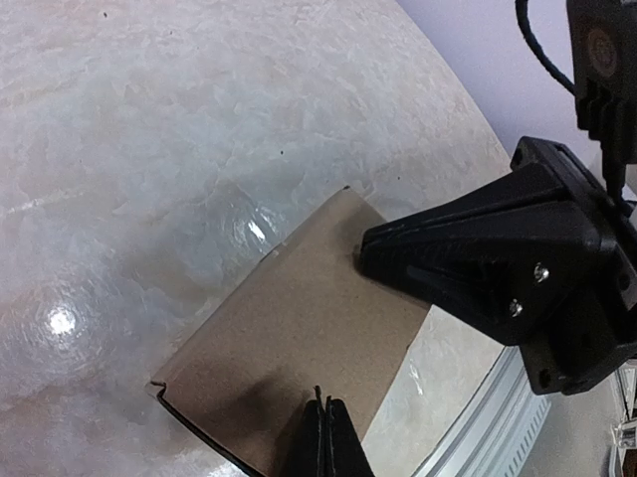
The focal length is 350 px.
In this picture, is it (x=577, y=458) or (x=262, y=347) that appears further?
(x=577, y=458)

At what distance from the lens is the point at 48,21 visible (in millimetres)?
192

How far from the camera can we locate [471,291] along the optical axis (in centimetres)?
12.8

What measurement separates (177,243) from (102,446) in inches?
4.99

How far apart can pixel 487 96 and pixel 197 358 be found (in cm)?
67.2

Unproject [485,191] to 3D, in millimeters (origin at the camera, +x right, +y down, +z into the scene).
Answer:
(59, -17, 114)

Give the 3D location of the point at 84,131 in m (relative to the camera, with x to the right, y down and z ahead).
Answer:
(-0.156, -0.071, 0.189)

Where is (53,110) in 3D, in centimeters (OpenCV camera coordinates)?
(-18.1, -8.7, 18.0)

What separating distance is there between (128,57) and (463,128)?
0.433 m

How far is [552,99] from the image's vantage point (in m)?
0.487

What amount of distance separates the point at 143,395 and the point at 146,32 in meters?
0.280

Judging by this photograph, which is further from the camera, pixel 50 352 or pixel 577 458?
pixel 577 458

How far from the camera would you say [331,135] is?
0.307m

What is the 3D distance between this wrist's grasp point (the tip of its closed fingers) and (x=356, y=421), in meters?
0.013

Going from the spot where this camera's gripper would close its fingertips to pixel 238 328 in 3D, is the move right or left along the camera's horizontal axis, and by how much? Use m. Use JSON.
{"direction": "left", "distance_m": 0.025}

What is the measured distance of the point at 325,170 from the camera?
0.287m

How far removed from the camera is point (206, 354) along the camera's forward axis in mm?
90

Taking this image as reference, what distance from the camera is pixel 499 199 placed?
11.0cm

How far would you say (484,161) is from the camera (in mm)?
462

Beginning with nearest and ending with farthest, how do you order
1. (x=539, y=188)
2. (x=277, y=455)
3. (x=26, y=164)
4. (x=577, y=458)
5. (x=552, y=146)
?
(x=277, y=455) → (x=539, y=188) → (x=552, y=146) → (x=26, y=164) → (x=577, y=458)

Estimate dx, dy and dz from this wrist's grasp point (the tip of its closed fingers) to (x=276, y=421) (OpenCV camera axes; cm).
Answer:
(-1.3, 0.1, -0.5)

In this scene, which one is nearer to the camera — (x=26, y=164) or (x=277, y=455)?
(x=277, y=455)

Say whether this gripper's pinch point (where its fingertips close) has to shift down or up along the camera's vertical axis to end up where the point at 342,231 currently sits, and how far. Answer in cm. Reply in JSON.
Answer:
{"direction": "up", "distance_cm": 5.4}

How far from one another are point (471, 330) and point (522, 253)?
0.242 metres

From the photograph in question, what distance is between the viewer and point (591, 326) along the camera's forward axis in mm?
94

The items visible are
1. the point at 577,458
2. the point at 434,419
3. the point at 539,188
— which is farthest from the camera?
the point at 577,458
